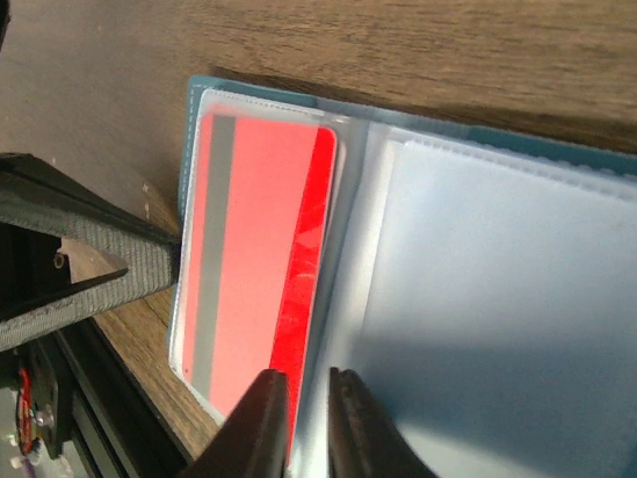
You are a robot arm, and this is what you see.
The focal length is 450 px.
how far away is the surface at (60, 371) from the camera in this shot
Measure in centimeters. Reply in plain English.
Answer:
In this image, the depth of the surface at (60, 371) is roughly 28.0 cm.
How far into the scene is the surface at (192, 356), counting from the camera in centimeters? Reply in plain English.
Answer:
From the lens, the surface at (192, 356) is about 14.2 cm away.
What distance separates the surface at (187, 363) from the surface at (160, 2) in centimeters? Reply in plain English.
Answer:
The vector from the surface at (187, 363) to the surface at (160, 2) has a length of 13.6 cm.
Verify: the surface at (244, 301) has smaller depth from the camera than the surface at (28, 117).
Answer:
yes
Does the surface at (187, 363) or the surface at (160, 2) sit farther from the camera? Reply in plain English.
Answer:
Depth comparison of the surface at (187, 363) and the surface at (160, 2): the farther is the surface at (160, 2).
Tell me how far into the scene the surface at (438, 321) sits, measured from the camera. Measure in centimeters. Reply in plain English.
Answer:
From the viewpoint of this photo, the surface at (438, 321) is 8.3 cm away.
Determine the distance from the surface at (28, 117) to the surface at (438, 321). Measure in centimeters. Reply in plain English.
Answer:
The segment joining the surface at (28, 117) and the surface at (438, 321) has a length of 35.4 cm.
